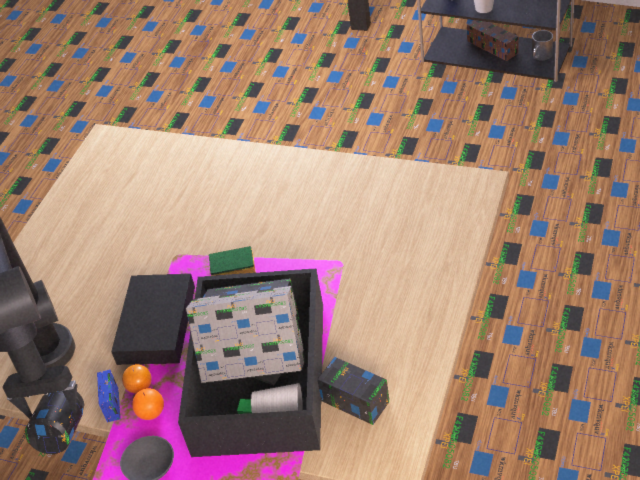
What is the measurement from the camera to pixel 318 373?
2.163m

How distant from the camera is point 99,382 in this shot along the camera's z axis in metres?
2.197

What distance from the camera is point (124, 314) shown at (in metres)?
2.350

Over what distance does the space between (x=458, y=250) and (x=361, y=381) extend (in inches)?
18.60

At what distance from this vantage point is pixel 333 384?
2.108 meters

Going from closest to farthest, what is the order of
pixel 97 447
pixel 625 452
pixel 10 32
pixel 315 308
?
pixel 315 308 < pixel 625 452 < pixel 97 447 < pixel 10 32

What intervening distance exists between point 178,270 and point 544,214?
1.346 meters

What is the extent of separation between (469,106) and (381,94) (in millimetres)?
330

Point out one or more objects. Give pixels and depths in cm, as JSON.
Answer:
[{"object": "box", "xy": [353, 390], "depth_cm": 209.2}]

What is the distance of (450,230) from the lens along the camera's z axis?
8.113 ft

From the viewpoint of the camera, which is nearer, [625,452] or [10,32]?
[625,452]

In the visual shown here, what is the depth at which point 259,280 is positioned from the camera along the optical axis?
2.289 metres

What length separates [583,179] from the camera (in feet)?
11.235

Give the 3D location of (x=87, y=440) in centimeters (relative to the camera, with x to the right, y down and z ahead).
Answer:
(-64.5, 55.6, 294.4)

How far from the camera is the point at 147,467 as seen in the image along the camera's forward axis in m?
2.111

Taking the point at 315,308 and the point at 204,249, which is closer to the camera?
the point at 315,308

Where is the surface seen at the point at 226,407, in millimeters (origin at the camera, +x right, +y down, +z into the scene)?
(-193, 346, 2191)

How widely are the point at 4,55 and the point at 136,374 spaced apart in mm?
2551
